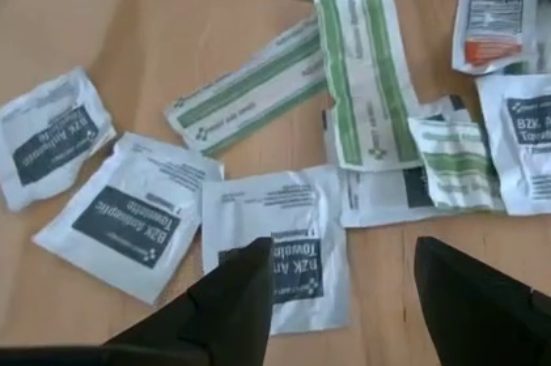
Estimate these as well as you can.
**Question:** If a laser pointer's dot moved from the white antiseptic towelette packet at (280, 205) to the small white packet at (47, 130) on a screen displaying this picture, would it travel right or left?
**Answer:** left

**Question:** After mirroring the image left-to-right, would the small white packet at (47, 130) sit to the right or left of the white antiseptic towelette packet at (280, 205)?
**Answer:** right

